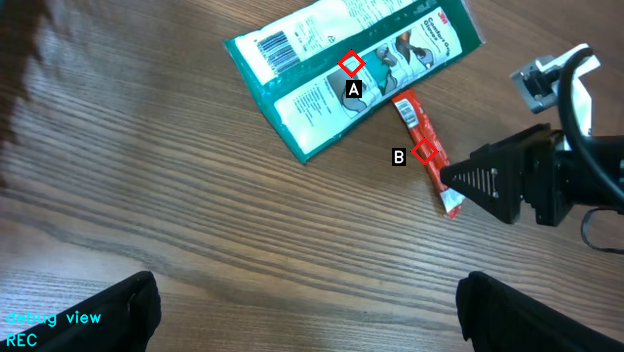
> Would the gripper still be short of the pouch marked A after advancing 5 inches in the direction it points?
yes
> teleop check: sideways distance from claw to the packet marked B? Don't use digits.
right: five inches
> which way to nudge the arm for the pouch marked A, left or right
right
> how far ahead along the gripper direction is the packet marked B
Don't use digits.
ten inches
